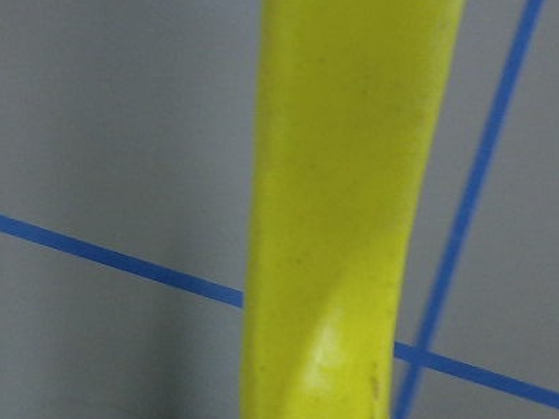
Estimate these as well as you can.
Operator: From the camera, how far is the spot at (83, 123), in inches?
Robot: About 14.9 inches from the camera.
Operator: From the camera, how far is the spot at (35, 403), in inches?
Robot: About 16.0 inches from the camera.
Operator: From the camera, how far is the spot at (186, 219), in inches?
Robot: About 15.4 inches from the camera.
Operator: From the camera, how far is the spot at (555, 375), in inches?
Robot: About 16.6 inches from the camera.
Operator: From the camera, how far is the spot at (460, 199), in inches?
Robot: About 15.7 inches from the camera.
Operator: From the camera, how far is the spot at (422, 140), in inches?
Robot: About 5.9 inches from the camera.
